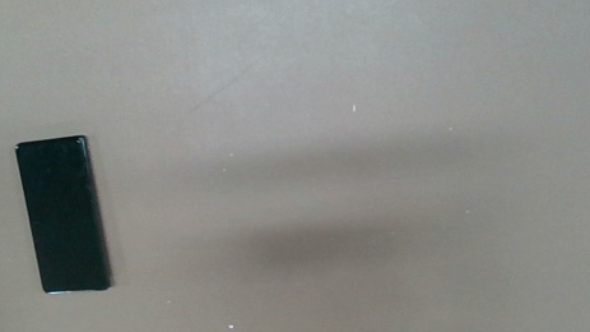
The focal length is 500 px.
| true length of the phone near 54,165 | 16 cm |
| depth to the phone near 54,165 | 49 cm |
